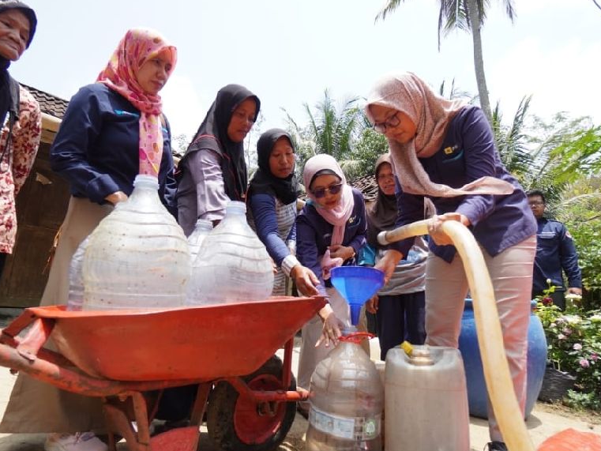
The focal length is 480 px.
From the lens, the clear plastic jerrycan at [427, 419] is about 1.52m away.
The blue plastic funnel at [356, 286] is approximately 0.17m in width.
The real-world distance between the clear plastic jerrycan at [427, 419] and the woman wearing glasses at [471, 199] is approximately 0.75m.
